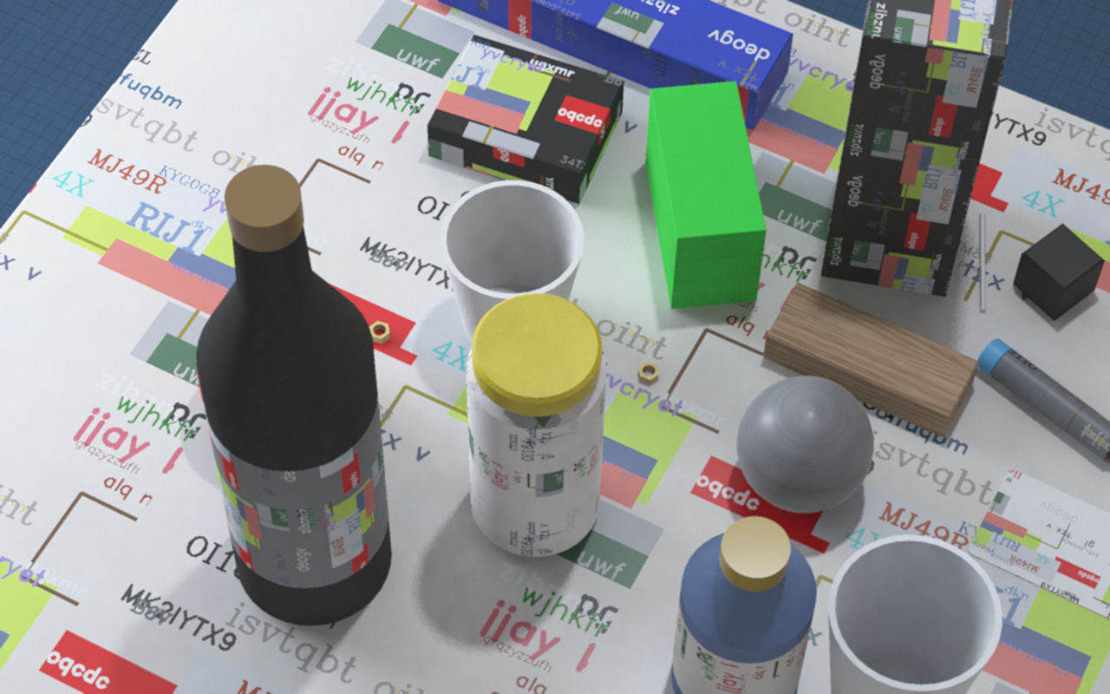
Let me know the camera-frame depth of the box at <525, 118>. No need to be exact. 138 cm
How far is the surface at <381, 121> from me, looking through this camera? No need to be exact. 141 cm
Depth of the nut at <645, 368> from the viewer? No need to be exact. 133 cm
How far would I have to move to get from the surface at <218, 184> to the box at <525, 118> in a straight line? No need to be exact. 17 cm
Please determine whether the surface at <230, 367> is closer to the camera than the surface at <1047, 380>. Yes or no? yes
